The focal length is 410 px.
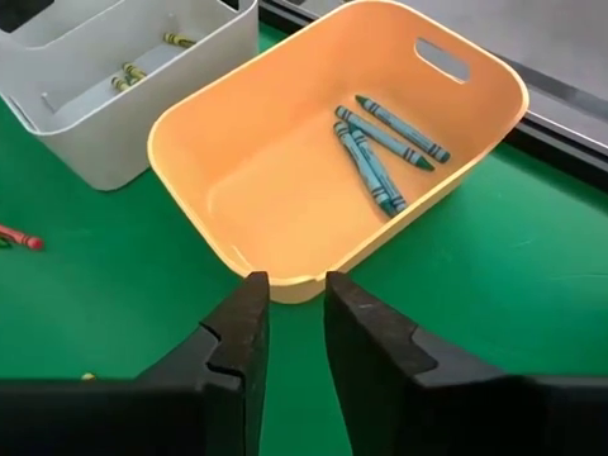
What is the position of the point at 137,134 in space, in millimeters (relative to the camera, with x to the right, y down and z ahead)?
(-122, -68, 291)

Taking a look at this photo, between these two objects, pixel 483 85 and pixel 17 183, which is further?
pixel 17 183

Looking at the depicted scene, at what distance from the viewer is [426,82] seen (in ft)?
0.990

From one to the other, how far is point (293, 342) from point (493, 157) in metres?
0.203

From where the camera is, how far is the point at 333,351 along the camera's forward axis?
9.6 centimetres

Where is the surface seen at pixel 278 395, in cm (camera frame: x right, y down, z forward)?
(-1.6, 10.0, 24.5)

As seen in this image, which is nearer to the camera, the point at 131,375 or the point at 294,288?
the point at 294,288

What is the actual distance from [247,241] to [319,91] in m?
0.131

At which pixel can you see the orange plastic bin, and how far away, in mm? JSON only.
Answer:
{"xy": [241, 139], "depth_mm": 301}

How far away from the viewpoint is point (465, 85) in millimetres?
278

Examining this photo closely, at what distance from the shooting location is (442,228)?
29.5 centimetres

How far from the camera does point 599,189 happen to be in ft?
0.994

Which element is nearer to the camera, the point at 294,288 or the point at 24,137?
the point at 294,288

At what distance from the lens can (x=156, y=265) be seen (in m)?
0.289

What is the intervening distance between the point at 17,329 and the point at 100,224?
0.306 ft

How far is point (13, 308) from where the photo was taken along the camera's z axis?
277 millimetres

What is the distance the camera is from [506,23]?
66.52 inches

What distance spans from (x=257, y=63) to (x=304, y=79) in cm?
4.7
